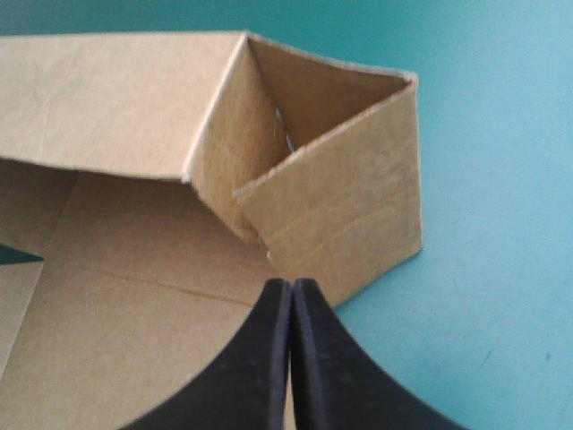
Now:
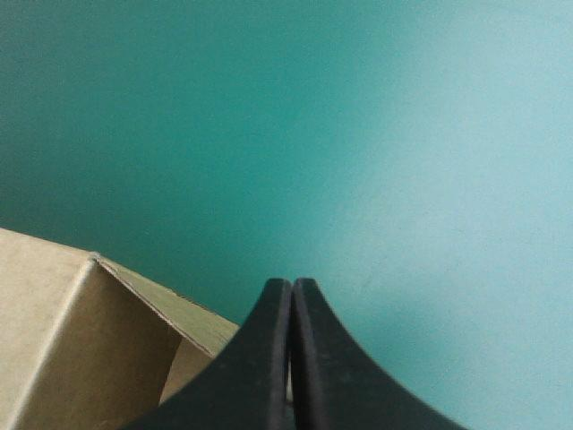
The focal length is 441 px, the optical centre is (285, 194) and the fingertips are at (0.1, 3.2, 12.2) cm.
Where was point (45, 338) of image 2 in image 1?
[222, 76]
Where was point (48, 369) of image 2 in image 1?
[221, 101]
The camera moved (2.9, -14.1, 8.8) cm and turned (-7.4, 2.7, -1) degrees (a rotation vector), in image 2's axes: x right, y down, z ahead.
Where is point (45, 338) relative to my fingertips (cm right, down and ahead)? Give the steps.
Match in image 1: (222, 76)
Lens distortion: small
Corrected for the turn = (222, 76) rotated by (7.4, -2.7, 1) degrees = (200, 10)
Shift in y = 10 - 338 = -328 px
Pixels from centre = 10 - 194 = -184 px
Depth = (focal length * move down - pixels from centre * move ahead) / shift = (441 * (-14.1) - (-184) * 8.8) / (-328) = (-6218.1 - (-1619.2)) / (-328) = -4598.9 / (-328) = 14.0 cm
Right of the camera = (x - centre x) * depth / focal length = (45 - 285) * 14.0 / 441 = -7.6 cm
Down from the camera = (y - centre y) * depth / focal length = (338 - 194) * 14.0 / 441 = 4.6 cm
From the fingertips = (right, down, depth) - fingertips = (-7.6, 4.6, 14.0) - (0.1, 3.2, 12.2) = (-7.7, 1.4, 1.8) cm
Between the fingers? no
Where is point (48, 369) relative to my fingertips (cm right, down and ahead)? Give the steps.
Match in image 1: (221, 101)
Lens distortion: small
Corrected for the turn = (221, 101) rotated by (7.4, -2.7, 1) degrees = (199, 37)
Shift in y = 37 - 369 = -332 px
Pixels from centre = 37 - 194 = -157 px
Depth = (focal length * move down - pixels from centre * move ahead) / shift = (441 * (-14.1) - (-157) * 8.8) / (-332) = (-6218.1 - (-1381.6)) / (-332) = -4836.5 / (-332) = 14.6 cm
Right of the camera: about -7.7 cm
Down from the camera: about 5.7 cm
From the fingertips = (right, down, depth) - fingertips = (-7.7, 5.7, 14.6) - (0.1, 3.2, 12.2) = (-7.8, 2.5, 2.4) cm
Between the fingers? no
